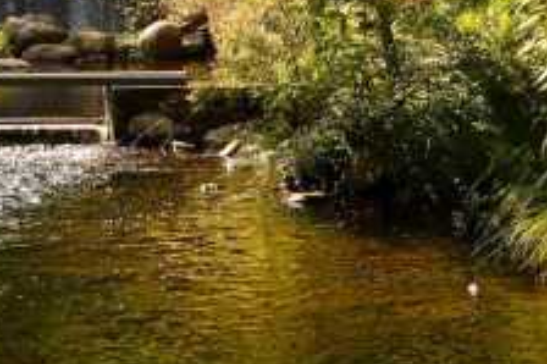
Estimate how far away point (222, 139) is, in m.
15.852
